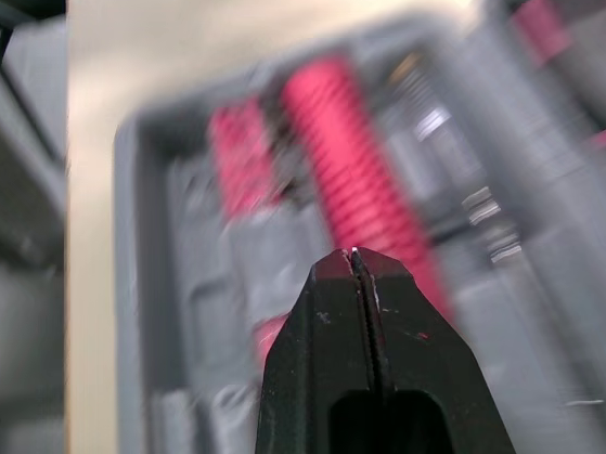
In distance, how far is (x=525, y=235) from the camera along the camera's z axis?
10.5 cm

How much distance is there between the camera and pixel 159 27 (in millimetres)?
216

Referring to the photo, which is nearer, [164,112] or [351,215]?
[351,215]

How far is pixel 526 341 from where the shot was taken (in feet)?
0.31

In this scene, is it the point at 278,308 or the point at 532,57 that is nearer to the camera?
the point at 278,308

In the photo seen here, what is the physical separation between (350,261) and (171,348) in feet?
0.20

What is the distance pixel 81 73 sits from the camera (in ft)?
0.71

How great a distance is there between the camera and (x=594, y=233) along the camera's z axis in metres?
0.10

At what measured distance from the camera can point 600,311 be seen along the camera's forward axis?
92mm

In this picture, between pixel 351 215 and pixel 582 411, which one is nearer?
pixel 582 411

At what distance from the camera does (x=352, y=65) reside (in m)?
0.15

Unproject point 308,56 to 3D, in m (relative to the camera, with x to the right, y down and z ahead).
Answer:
(0.002, -0.060, 0.148)

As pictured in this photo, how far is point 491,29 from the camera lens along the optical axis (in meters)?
0.14

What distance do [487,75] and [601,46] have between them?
0.04 metres

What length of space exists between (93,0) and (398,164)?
0.22 meters

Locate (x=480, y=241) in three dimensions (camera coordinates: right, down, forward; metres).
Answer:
(0.047, 0.004, 0.111)

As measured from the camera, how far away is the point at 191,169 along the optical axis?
0.15 meters

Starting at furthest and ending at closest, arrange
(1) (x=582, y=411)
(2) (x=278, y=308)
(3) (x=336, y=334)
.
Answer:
(2) (x=278, y=308) > (1) (x=582, y=411) > (3) (x=336, y=334)

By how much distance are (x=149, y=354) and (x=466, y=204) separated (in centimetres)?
9.7

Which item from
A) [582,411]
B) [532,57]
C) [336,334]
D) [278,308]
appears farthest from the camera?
[532,57]

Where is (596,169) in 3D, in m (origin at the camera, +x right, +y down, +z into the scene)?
(0.078, -0.015, 0.109)

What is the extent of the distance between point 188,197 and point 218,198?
0.01 meters

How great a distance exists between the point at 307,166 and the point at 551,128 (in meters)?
0.07
